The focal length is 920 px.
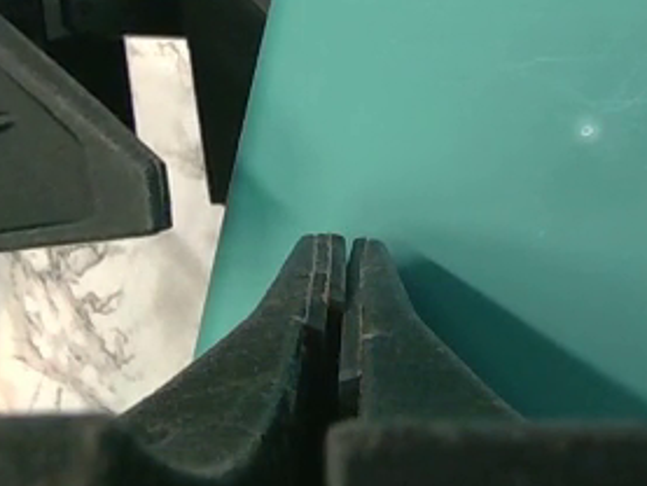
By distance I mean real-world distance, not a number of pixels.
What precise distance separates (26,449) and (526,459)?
0.059ft

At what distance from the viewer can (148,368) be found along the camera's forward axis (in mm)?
432

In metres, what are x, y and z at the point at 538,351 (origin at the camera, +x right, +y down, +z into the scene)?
(0.031, 0.016, 0.133)

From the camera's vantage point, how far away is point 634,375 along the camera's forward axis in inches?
4.85

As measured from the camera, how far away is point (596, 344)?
0.127 m

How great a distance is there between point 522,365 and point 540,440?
0.104 meters

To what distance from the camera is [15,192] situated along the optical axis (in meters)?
0.171

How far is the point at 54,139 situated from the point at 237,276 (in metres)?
0.041

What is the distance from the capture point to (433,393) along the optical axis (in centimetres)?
8.4

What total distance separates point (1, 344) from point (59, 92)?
382 millimetres

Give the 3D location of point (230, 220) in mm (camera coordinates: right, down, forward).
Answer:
(-18, -5, 177)

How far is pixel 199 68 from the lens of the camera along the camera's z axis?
271 millimetres

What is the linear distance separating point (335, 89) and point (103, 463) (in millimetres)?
131

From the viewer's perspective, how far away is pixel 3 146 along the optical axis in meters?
0.171

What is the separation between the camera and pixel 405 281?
15.0 centimetres

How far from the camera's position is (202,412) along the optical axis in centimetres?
8.1

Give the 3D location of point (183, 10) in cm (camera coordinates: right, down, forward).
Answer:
(-4.2, -7.0, 27.1)
